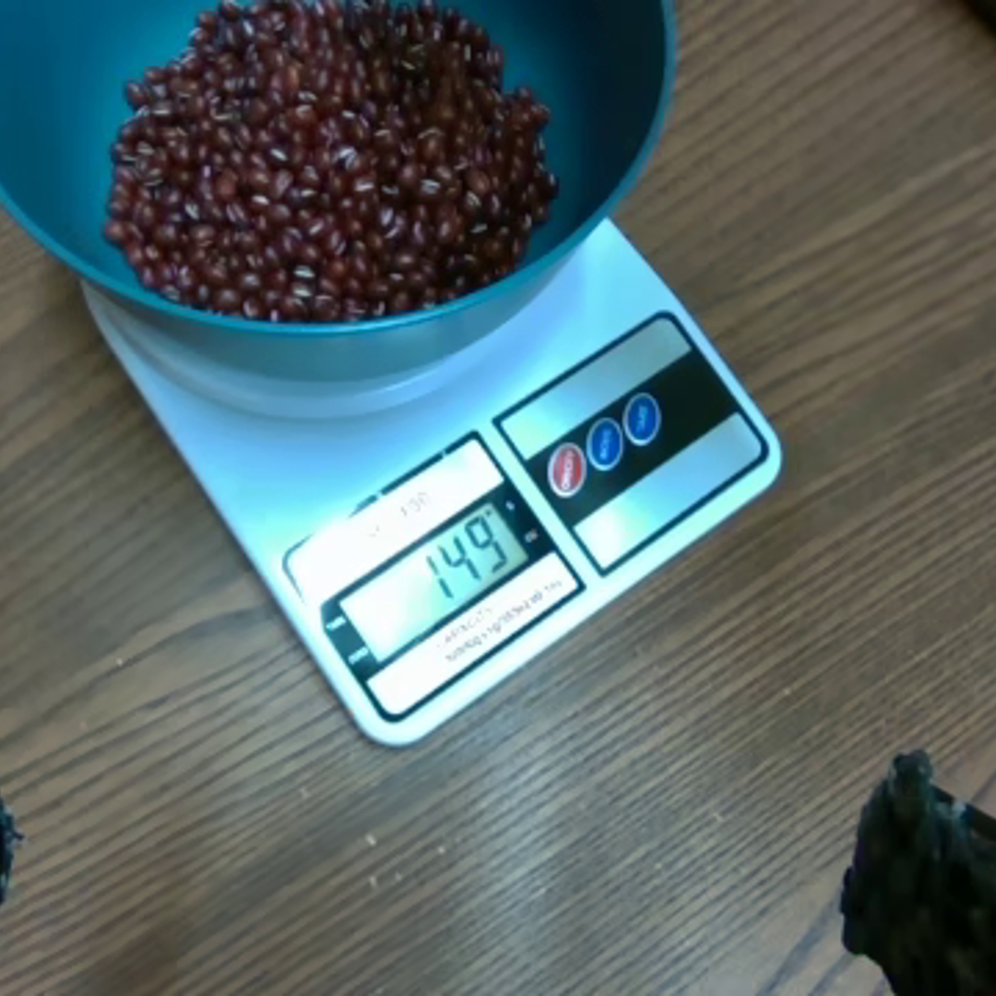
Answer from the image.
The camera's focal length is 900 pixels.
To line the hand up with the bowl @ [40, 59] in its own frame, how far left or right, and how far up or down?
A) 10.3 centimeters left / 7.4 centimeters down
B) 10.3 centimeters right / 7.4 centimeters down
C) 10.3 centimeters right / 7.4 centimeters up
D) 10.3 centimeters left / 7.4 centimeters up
D
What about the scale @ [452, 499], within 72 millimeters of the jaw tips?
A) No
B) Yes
A
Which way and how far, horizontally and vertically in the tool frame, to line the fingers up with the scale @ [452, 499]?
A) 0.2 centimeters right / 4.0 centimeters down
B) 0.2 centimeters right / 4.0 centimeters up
A
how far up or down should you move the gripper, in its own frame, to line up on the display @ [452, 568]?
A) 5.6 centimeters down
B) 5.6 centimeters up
A
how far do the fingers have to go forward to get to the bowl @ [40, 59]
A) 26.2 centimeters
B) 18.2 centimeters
B
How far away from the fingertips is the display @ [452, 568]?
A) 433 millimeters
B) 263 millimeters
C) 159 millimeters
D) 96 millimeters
C
